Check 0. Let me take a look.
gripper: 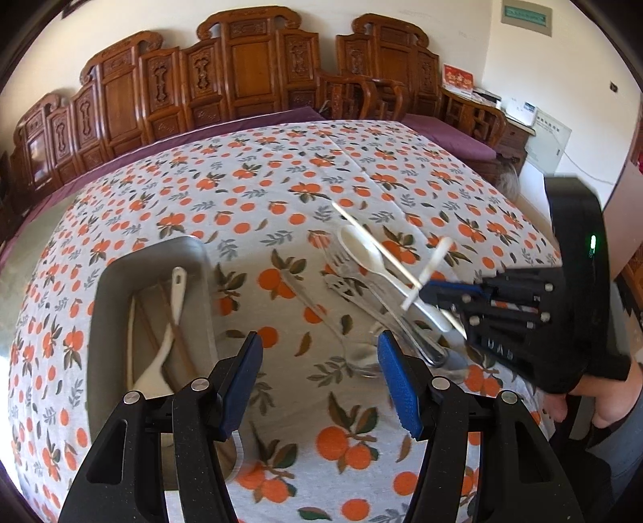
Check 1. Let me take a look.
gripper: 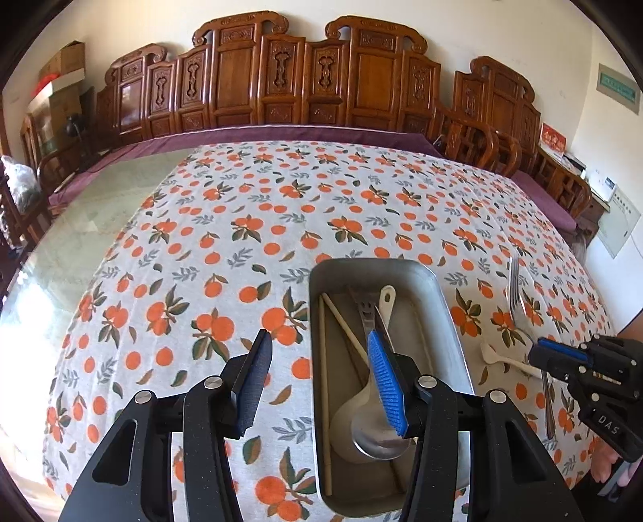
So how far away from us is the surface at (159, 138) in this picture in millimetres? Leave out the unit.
998

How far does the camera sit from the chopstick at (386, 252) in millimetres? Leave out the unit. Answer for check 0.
257

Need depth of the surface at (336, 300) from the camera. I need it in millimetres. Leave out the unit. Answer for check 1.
256

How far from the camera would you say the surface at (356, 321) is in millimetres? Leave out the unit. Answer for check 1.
243

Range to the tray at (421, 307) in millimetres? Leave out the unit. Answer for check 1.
242

